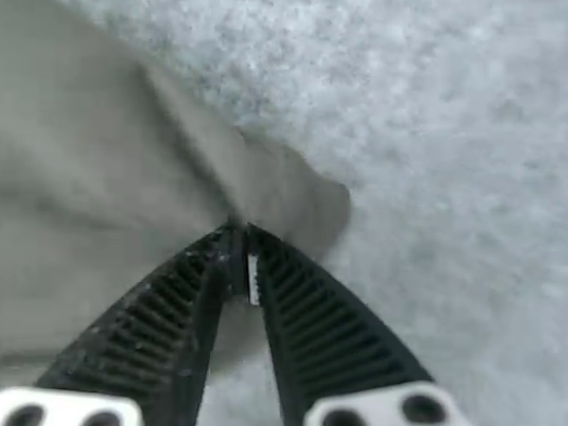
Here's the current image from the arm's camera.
> How much farther away does the spot at pixel x=415, y=27 sit than the spot at pixel x=57, y=407?
Approx. 45 millimeters
> Given the spot at pixel x=43, y=273 and the spot at pixel x=412, y=331, return the one closer to the camera.
The spot at pixel x=43, y=273
> I want to know how far the olive shirt near x=47, y=175 is from the spot at pixel x=43, y=273.
Approx. 30 millimeters
> Between the spot at pixel x=412, y=331 and the spot at pixel x=57, y=407, what's the distance?
Approx. 109 millimeters
> How far is the olive shirt near x=47, y=175 from me, looking through this camera?
Approx. 121 millimeters
> Please give distance of the spot at pixel x=415, y=27 from the spot at pixel x=464, y=23.
Approx. 12 millimeters
> What distance is there between the spot at pixel x=422, y=108 and the spot at pixel x=557, y=100?
Approx. 36 millimeters
> What is the depth value of the spot at pixel x=422, y=108?
Approx. 128 millimeters
